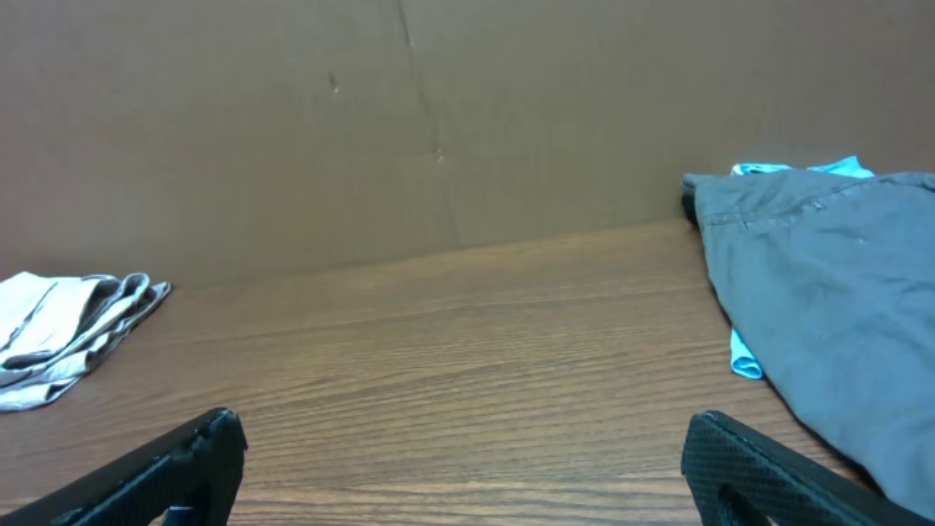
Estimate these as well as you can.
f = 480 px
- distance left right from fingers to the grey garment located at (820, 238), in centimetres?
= 30.2 right
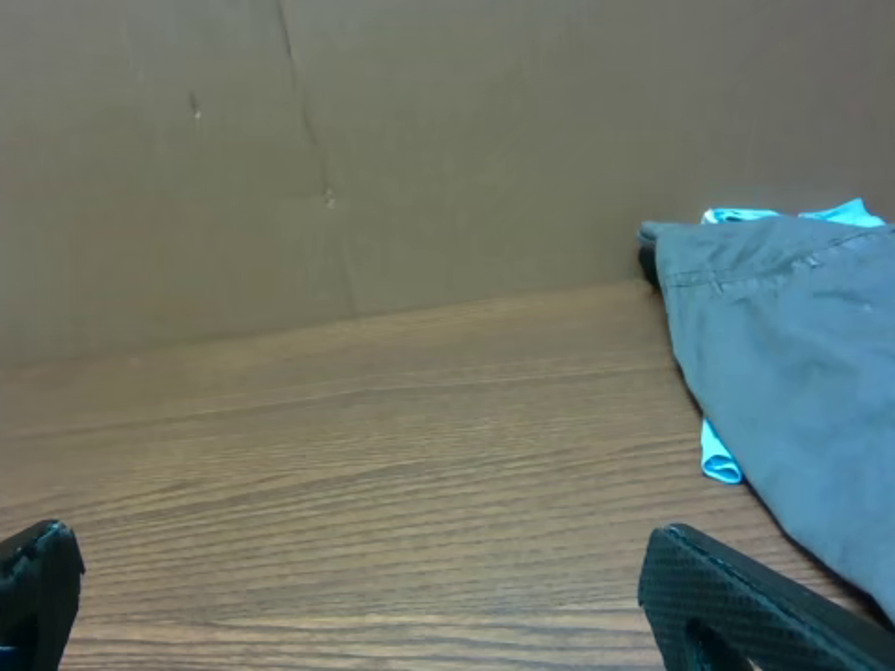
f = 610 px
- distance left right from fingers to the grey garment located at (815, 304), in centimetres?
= 30.2 right
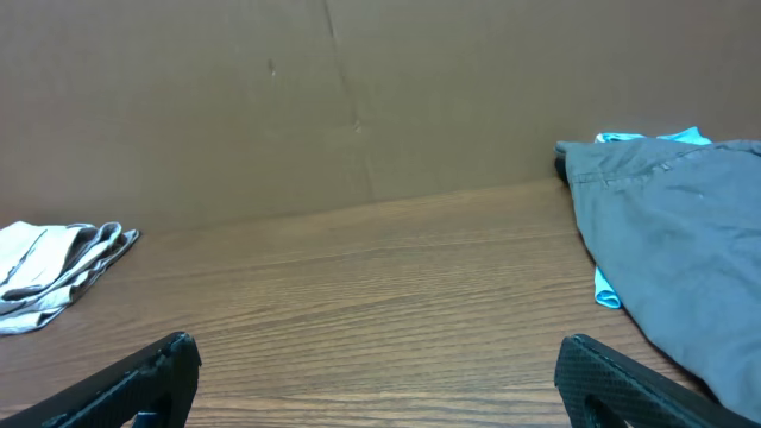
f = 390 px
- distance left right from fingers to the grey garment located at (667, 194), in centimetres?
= 30.2 right
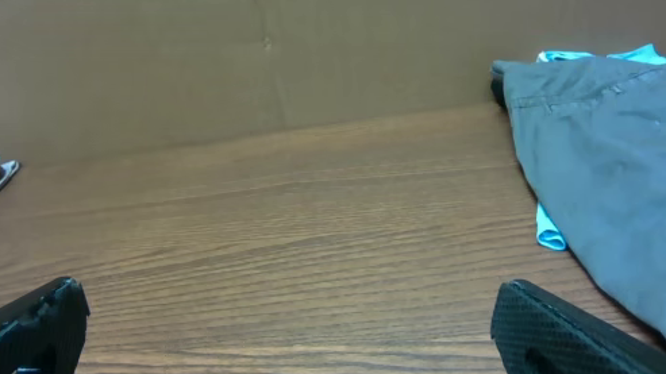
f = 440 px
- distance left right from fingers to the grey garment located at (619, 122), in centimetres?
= 30.0 right
